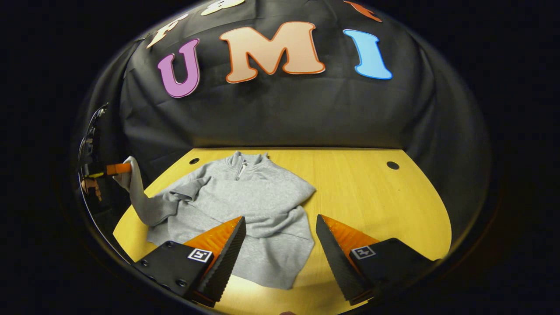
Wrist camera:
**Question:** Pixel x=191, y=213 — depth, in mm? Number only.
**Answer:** 315

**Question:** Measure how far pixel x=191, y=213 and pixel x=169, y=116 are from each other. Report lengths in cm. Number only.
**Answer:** 59.3

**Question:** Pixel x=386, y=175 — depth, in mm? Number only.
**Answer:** 389

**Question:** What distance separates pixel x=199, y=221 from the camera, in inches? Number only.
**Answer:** 11.7

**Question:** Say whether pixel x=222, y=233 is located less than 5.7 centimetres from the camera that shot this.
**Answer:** No.

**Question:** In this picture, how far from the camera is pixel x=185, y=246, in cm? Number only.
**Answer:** 6.3

